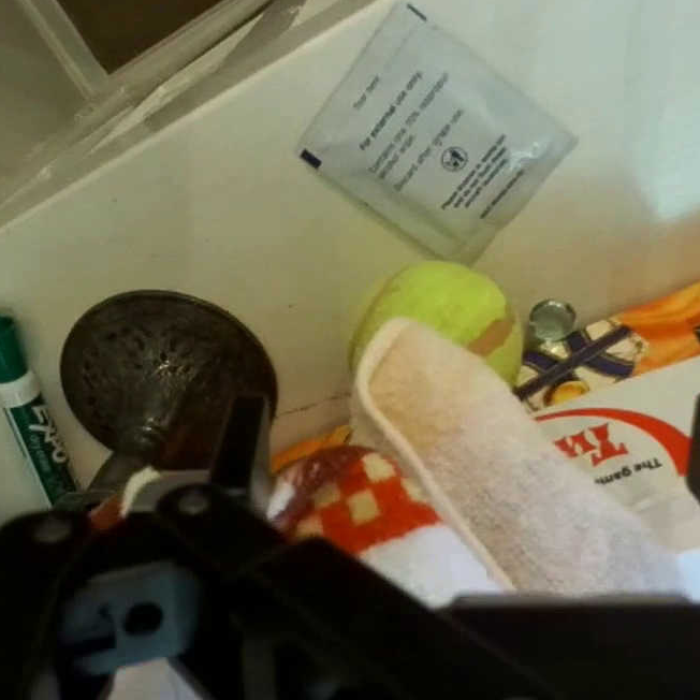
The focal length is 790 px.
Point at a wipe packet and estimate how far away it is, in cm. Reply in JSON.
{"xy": [440, 131], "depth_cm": 27.6}
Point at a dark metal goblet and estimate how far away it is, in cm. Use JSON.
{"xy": [164, 372], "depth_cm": 31.7}
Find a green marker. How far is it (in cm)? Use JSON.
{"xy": [19, 404], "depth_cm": 32.9}
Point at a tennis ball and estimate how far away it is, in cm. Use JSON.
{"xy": [443, 302], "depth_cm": 25.4}
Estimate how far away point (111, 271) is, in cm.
31.2
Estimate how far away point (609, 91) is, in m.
0.27
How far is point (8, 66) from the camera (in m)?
0.93
